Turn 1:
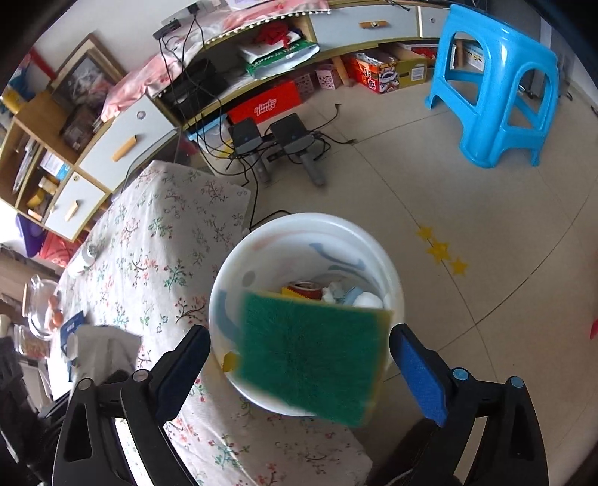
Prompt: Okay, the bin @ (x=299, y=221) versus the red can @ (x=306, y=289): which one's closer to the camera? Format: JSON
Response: {"answer": "bin"}

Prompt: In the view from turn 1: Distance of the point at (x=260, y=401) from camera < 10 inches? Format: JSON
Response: {"answer": true}

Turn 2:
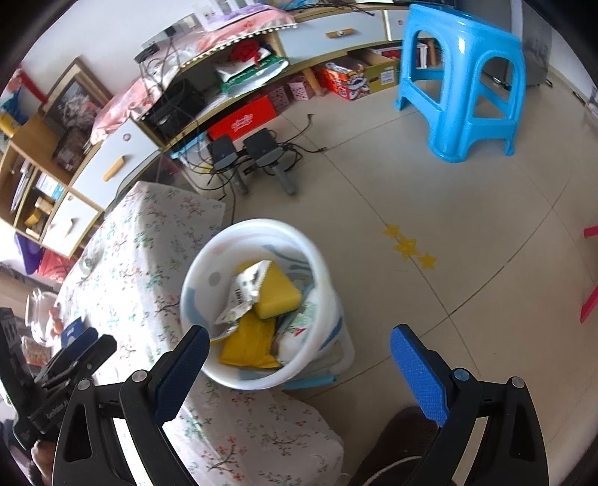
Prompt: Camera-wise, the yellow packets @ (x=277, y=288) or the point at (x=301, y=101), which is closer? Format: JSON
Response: {"answer": "yellow packets @ (x=277, y=288)"}

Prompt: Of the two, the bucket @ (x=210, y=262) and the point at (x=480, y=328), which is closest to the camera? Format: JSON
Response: {"answer": "bucket @ (x=210, y=262)"}

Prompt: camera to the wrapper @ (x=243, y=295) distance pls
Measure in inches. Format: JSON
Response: {"answer_in": 11.6}

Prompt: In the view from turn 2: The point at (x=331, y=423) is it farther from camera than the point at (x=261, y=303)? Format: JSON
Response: {"answer": true}

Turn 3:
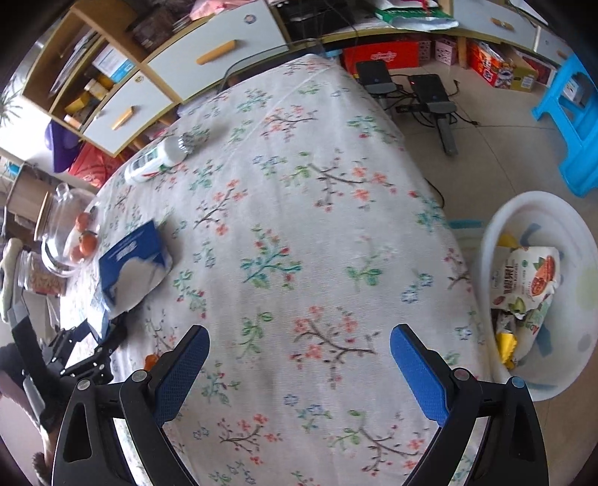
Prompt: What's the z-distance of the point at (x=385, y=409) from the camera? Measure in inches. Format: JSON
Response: {"answer_in": 4.7}

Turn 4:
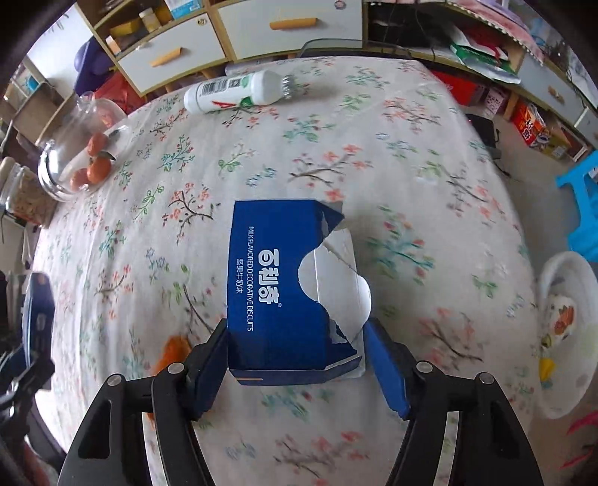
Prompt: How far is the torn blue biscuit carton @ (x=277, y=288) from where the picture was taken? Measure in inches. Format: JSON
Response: {"answer_in": 4.2}

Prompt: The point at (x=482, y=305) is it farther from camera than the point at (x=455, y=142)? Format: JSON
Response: {"answer": false}

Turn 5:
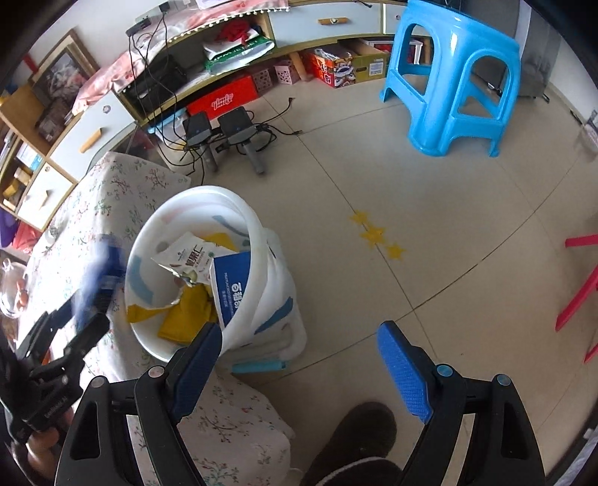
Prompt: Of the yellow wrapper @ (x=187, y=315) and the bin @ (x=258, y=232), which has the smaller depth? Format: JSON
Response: {"answer": "bin"}

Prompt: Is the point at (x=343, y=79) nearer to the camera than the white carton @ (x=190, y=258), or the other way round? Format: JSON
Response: {"answer": "white carton @ (x=190, y=258)"}

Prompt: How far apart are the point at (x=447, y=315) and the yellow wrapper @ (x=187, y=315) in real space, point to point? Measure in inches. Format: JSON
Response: {"answer_in": 19.6}

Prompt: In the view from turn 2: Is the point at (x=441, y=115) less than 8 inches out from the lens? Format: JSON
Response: {"answer": false}

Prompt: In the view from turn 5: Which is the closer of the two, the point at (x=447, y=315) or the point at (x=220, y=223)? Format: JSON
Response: {"answer": "point at (x=220, y=223)"}

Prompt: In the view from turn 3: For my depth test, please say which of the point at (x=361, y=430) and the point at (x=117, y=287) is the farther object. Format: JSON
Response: {"answer": "point at (x=117, y=287)"}

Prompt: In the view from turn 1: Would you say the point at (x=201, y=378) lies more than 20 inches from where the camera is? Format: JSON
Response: {"answer": false}

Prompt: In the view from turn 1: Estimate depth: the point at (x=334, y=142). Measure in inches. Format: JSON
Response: {"answer_in": 25.7}

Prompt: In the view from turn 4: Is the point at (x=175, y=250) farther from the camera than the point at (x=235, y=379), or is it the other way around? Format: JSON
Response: {"answer": "point at (x=175, y=250)"}

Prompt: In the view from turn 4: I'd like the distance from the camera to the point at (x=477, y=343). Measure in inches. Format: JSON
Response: {"answer_in": 4.4}

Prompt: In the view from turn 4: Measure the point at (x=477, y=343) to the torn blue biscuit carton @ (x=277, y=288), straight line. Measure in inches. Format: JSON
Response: {"answer_in": 5.2}

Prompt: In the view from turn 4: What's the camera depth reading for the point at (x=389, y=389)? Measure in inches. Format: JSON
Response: {"answer_in": 2.8}

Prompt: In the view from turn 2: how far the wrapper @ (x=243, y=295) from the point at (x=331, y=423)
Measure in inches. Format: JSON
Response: {"answer_in": 14.6}

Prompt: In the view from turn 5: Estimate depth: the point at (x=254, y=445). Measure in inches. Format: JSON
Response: {"answer_in": 8.8}

